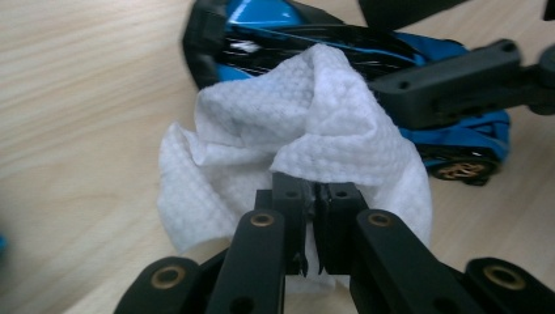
(1) From where the camera is, is the car at (452,140) the more distant one compared to the white wipe at (288,140)?
Solution: Yep.
(2) Give the depth of the point at (536,199) relative to the camera. Report lengths in cm. Answer in a sentence.
Solution: Measured from the camera, the point at (536,199) is 14.0 cm away.
(3) dist the car at (452,140) to the white wipe at (288,140)? Report lengths in cm. Answer in a sentence.
Solution: The actual distance between the car at (452,140) and the white wipe at (288,140) is close to 7.2 cm.
(4) How far is the point at (186,173) from where the picture was taken? Report lengths in cm. Answer in a sentence.
Solution: The point at (186,173) appears at a camera distance of 8.0 cm.
(5) Work out how far the point at (395,166) is from the camera's viewpoint. Report lengths in cm. Answer in a sentence.
Solution: The distance between the camera and the point at (395,166) comes out to 8.6 cm.
(6) The point at (384,149) — depth? Report lengths in cm. Answer in a sentence.
Solution: From where the picture was taken, the point at (384,149) is about 8.0 cm away.
(7) What distance is the point at (98,69) from the camera at? Report lengths in cm. Answer in a sentence.
Solution: The depth at the point at (98,69) is 12.1 cm.
(8) Where along the depth axis is the point at (151,169), counting from the camera? Report lengths in cm. Answer in a sentence.
Solution: The photo places the point at (151,169) at a depth of 10.8 cm.
